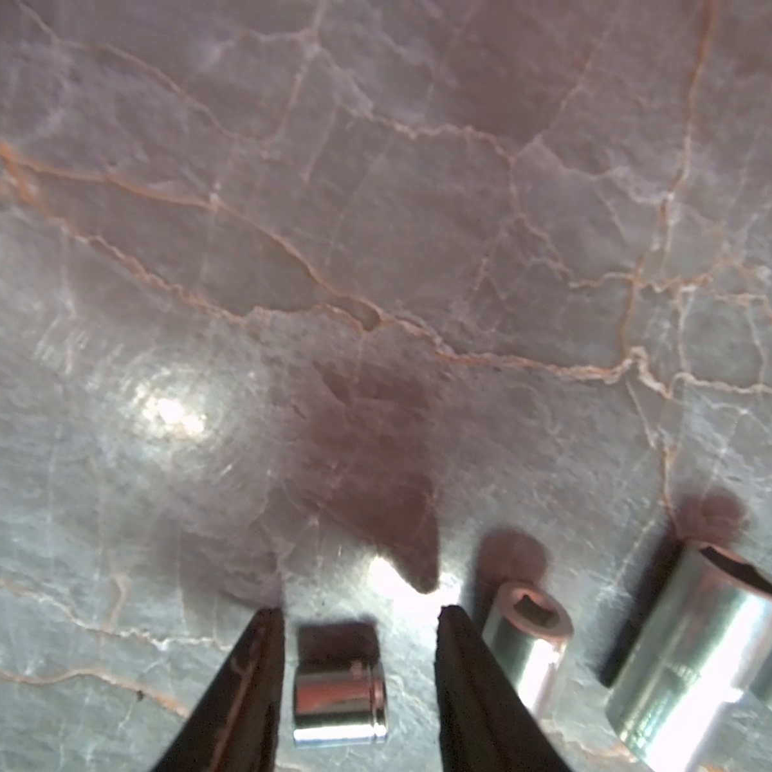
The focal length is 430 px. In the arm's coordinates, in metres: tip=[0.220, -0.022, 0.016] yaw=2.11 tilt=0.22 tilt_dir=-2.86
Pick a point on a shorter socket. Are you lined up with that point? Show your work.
Shorter socket: pixel (339, 695)
Going straight down, the gripper lands at: (356, 601)
Offset right in the image ≈ -0.005 m
Offset up in the image ≈ -0.016 m
Image right, in the arm's axes = (cos(yaw), sin(yaw)) = (cos(2.11), sin(2.11)) = (-0.513, 0.858)
Image up, in the arm's axes = (-sin(yaw), cos(yaw)) = (-0.858, -0.513)
Move = offset right * image right + offset up * image up = -0.005 * (-0.513, 0.858) + (-0.016) * (-0.858, -0.513) = (0.016, 0.004) m
Target = tip + move = (0.220, -0.022) + (0.016, 0.004) = (0.236, -0.018) m
Length of the move = sqrt(0.016^2 + 0.004^2) = 0.016 m
Lined up (within 0.02 m)? 0.016 < 0.02, so yes
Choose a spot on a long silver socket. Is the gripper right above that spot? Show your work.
Long silver socket: pixel (720, 615)
Going straight down, the gripper lands at: (356, 601)
Offset right in the image ≈ 0.075 m
Offset up in the image ≈ 0.005 m, ignoring height (the point only appears below the landing spot because of the viewpoint)
Image right, in the arm's axes = (cos(yaw), sin(yaw)) = (cos(2.11), sin(2.11)) = (-0.513, 0.858)
Image up, in the arm's axes = (-sin(yaw), cos(yaw)) = (-0.858, -0.513)
Move = offset right * image right + offset up * image up = 0.075 * (-0.513, 0.858) + 0.005 * (-0.858, -0.513) = (-0.043, 0.062) m
Target = tip + move = (0.220, -0.022) + (-0.043, 0.062) = (0.177, 0.040) m
Length of the move = sqrt((-0.043)^2 + 0.062^2) = 0.075 m
Lined up (within 0.02 m)? 0.075 >= 0.02, so no
